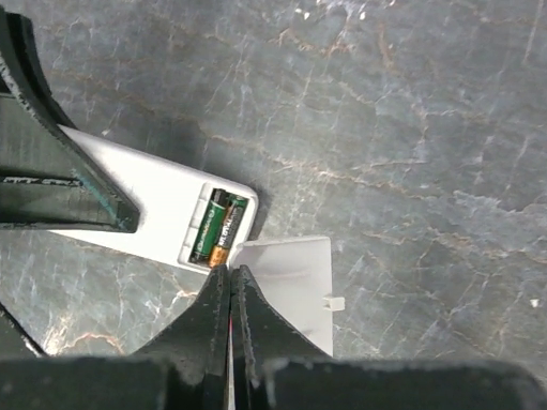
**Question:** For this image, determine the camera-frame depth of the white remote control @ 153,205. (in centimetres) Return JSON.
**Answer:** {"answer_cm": 23.9}

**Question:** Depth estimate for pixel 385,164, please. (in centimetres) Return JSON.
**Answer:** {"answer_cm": 24.6}

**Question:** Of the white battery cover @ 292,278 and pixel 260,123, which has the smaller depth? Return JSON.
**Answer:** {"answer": "white battery cover @ 292,278"}

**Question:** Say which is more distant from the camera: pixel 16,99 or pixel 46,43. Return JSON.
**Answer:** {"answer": "pixel 46,43"}

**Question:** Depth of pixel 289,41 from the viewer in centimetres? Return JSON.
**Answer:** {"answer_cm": 26.8}

